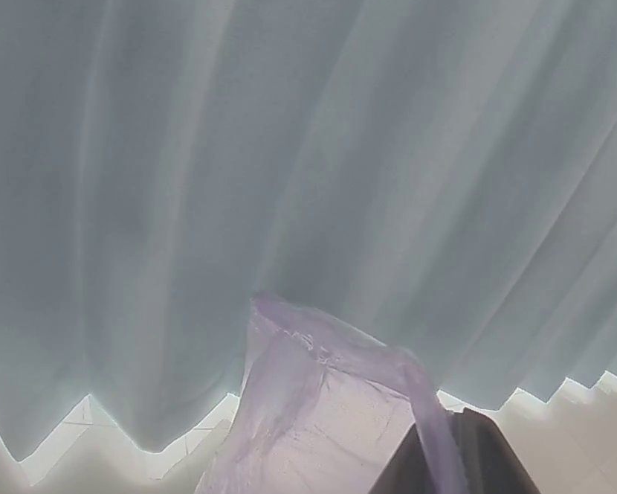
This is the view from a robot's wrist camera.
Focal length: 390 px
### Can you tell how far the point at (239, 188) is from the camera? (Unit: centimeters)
35.6

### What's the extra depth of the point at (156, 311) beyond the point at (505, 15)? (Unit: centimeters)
9.6

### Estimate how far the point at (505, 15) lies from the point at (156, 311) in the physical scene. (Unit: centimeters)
40.8

